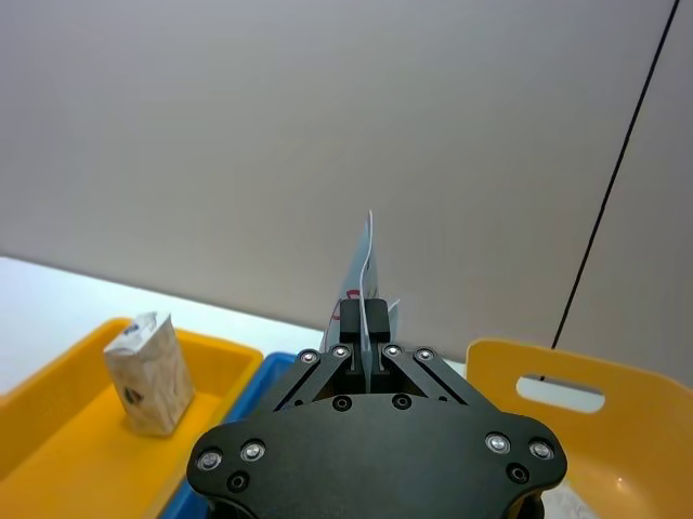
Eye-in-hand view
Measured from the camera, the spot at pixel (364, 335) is 0.162 meters away.
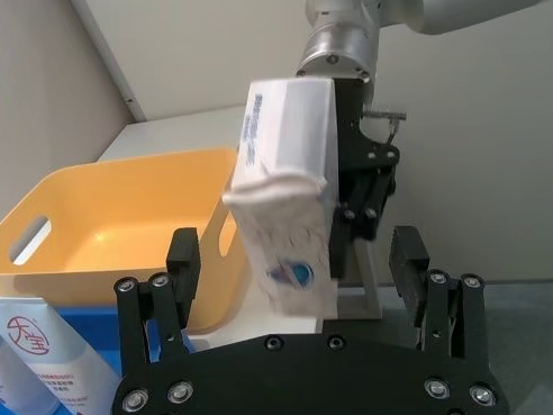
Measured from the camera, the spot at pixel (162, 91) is 0.935 meters away.
